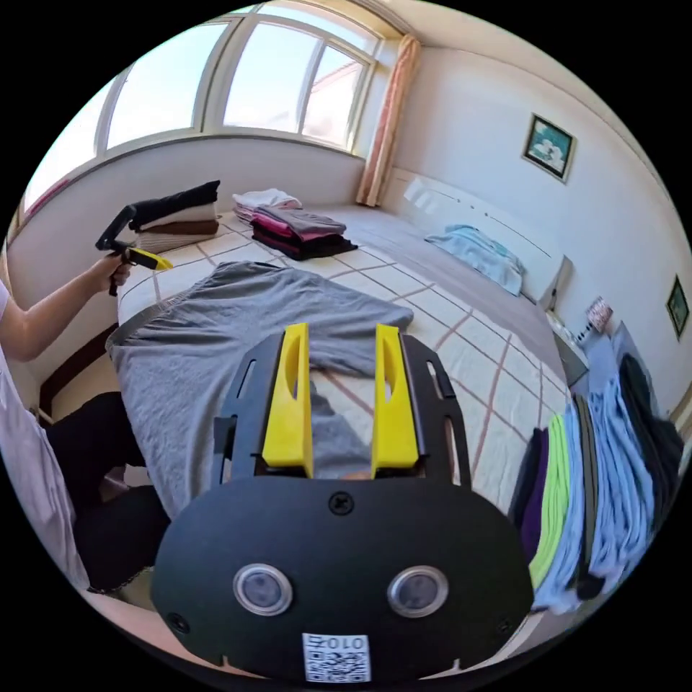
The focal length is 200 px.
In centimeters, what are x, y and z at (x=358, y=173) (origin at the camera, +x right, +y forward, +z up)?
(10.8, 142.9, 168.4)

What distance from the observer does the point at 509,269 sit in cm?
109.5

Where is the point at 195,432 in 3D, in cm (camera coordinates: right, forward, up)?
(-20.6, 21.6, -10.7)

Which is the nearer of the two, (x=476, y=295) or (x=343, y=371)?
(x=343, y=371)

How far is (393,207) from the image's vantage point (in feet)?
5.566

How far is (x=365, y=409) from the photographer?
316 millimetres

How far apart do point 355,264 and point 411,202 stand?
1.573 m

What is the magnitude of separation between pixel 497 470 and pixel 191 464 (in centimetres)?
49.5

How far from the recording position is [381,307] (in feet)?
1.571

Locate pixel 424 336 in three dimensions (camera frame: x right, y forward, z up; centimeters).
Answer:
(19.3, 48.2, 4.4)

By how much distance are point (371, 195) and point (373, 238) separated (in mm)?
1032

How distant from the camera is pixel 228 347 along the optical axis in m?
0.316

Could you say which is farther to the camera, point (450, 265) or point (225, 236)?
point (450, 265)

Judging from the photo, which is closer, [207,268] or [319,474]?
[319,474]

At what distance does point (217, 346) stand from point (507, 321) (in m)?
1.031

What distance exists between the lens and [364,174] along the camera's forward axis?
1423mm

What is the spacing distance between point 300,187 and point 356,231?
706 mm

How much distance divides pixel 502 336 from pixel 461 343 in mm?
270

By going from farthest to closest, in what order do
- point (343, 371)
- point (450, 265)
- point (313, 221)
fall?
point (450, 265)
point (313, 221)
point (343, 371)

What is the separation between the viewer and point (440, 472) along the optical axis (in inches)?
2.18

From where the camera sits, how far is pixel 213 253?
1.854ft

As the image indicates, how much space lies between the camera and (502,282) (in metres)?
1.099

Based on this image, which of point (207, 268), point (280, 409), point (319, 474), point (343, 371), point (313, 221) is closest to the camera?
point (280, 409)
